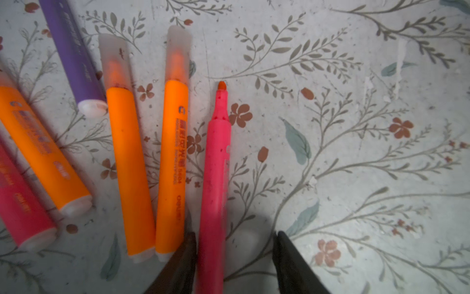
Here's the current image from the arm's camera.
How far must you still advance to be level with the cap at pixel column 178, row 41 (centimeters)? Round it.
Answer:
7 cm
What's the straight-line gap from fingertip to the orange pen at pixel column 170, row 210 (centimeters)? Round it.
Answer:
4 cm
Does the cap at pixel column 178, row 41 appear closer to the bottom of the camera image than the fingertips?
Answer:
no
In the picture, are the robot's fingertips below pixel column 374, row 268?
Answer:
no
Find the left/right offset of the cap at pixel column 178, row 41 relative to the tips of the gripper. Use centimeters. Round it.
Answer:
left by 4 cm
